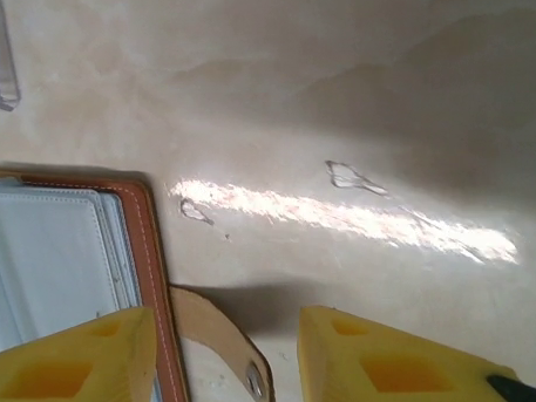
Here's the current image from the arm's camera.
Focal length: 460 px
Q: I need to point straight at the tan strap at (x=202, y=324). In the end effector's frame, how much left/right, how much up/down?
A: 8 mm left; 53 mm down
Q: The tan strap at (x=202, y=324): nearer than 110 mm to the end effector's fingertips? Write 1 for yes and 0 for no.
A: 1
